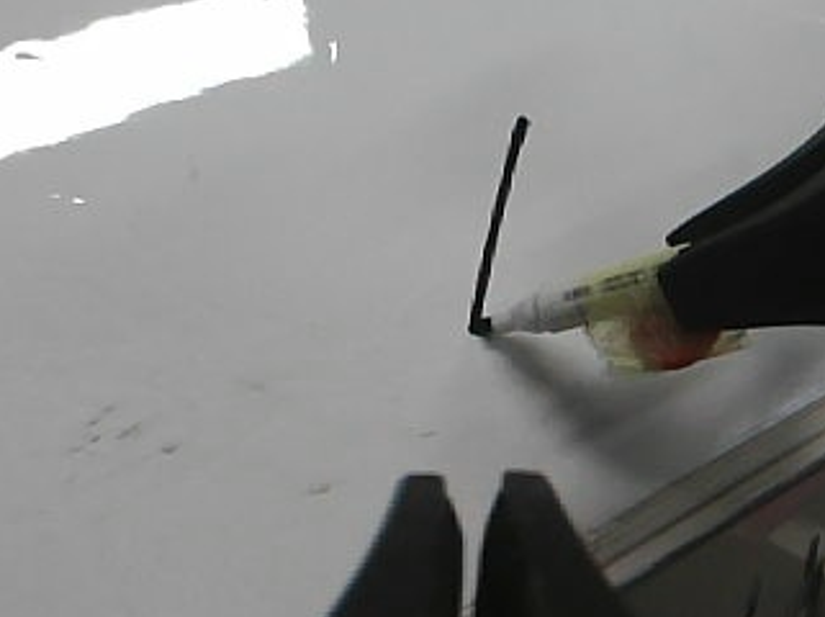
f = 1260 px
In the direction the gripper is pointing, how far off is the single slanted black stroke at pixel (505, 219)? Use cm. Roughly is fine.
Around 29 cm.
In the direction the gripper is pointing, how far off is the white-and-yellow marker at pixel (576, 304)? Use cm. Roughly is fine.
Around 25 cm.
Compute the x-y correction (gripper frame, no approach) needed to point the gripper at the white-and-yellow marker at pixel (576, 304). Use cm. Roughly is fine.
Right by 4 cm and down by 9 cm.
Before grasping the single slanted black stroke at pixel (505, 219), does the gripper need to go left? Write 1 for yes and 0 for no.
0
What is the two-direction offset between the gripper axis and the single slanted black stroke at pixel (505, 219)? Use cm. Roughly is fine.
Right by 2 cm and down by 8 cm.
